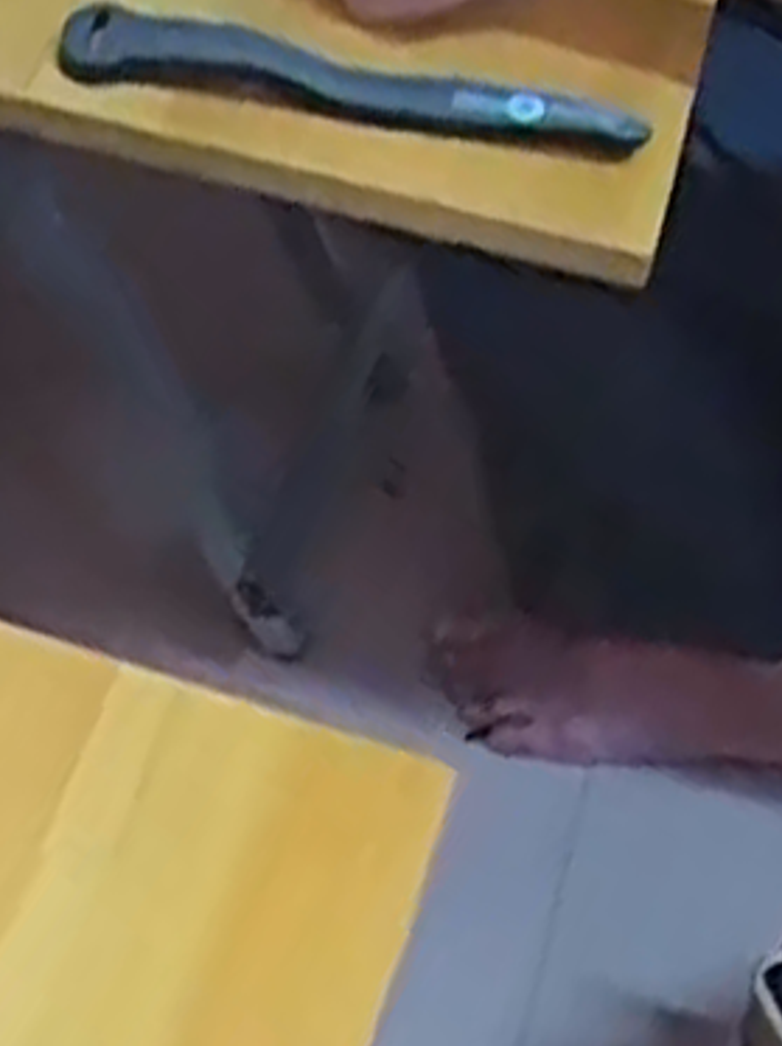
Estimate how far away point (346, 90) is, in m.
0.65
